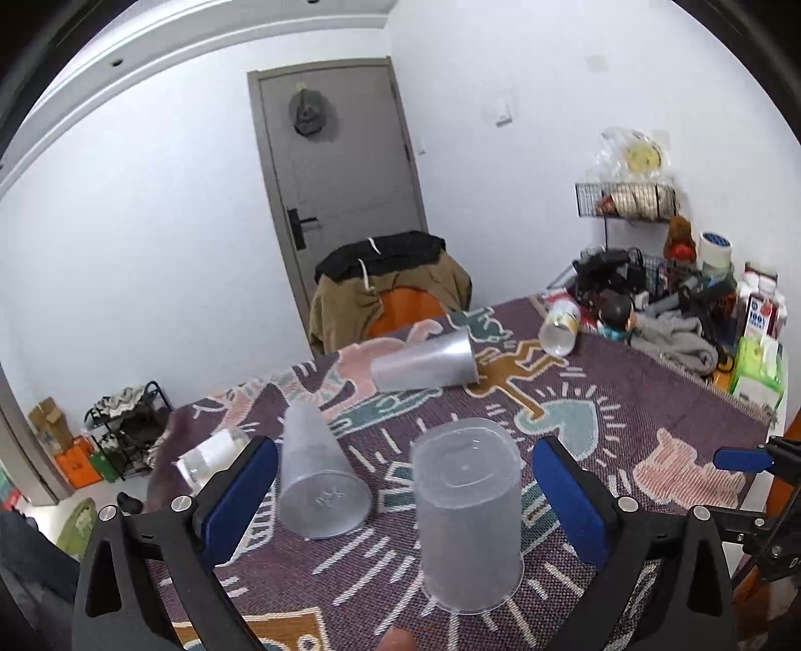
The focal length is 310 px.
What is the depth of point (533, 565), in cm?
19.3
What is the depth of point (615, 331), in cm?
43.9
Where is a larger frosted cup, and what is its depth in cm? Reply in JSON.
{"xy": [426, 361], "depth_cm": 43.6}
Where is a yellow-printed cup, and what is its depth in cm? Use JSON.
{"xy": [562, 321], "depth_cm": 44.5}
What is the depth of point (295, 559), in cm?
23.4
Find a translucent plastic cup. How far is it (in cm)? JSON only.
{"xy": [468, 516], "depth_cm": 12.5}
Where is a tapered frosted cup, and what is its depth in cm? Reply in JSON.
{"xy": [321, 476], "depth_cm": 23.5}
